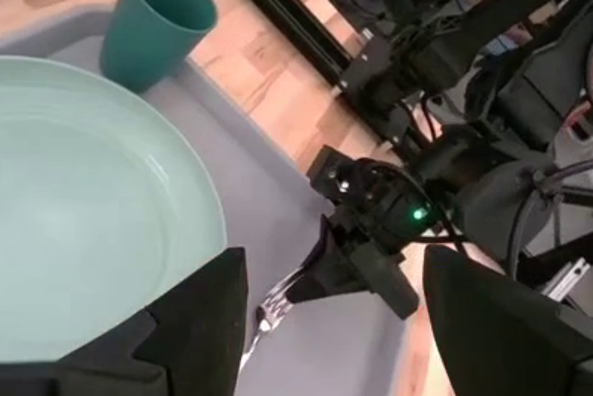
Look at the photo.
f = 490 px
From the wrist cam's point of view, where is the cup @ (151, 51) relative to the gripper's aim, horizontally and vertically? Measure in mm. left 127 mm / up 21 mm
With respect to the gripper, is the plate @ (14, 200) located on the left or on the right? left
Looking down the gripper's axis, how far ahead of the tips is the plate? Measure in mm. 216 mm
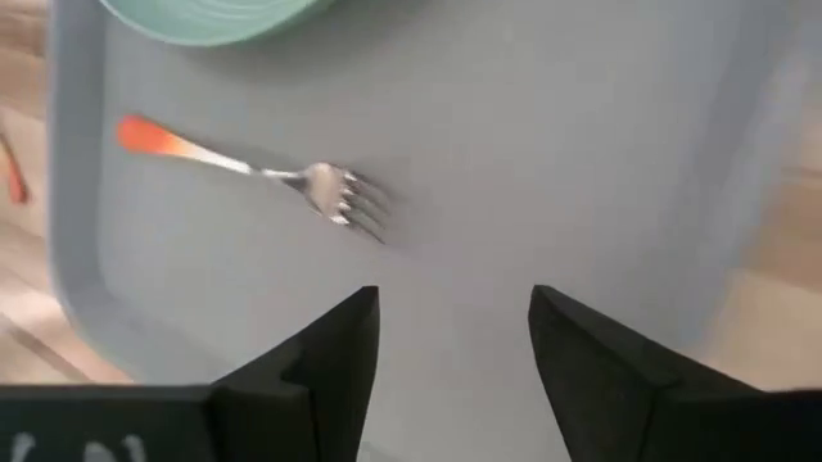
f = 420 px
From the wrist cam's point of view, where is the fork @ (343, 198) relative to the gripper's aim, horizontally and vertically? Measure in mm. left 45 mm / up 2 mm
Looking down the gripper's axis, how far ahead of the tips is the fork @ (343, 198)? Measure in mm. 92 mm
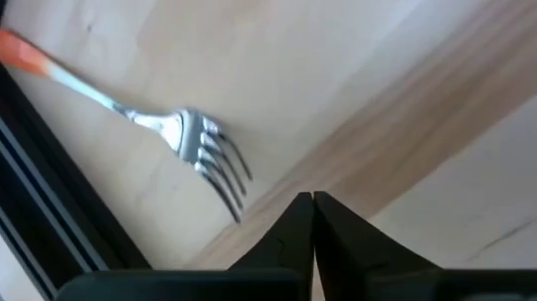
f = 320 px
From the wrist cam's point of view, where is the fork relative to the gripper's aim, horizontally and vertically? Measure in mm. left 52 mm / up 13 mm
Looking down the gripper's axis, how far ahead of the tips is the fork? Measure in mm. 47 mm
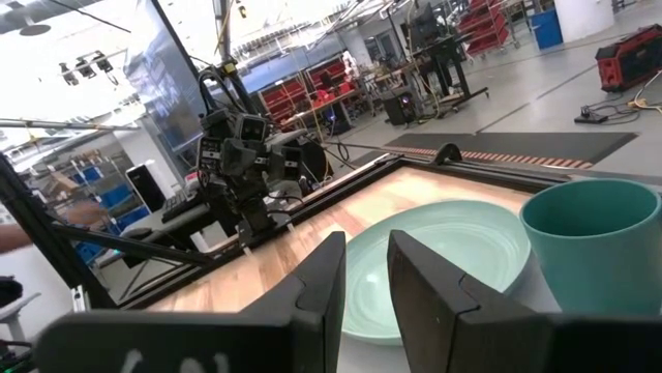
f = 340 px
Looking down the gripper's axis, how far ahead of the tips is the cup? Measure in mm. 142 mm
